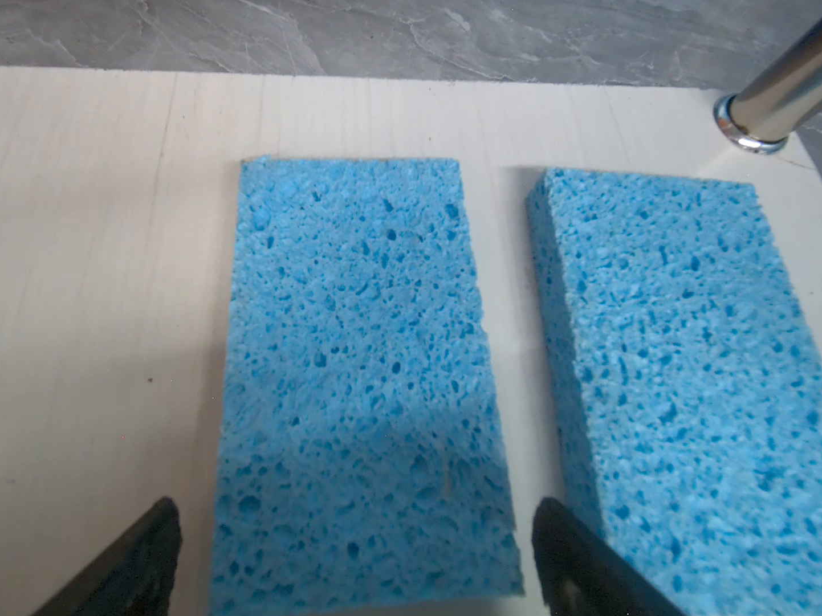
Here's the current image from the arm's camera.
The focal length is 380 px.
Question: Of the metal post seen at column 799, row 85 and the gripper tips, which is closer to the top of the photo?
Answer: The metal post seen at column 799, row 85

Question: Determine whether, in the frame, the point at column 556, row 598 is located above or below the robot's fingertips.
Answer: Below

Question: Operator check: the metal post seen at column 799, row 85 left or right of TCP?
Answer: Right

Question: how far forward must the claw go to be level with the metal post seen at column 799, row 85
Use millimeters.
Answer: Roughly 101 millimeters

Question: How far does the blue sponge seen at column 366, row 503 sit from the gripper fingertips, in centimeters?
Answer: Roughly 0.5 centimeters

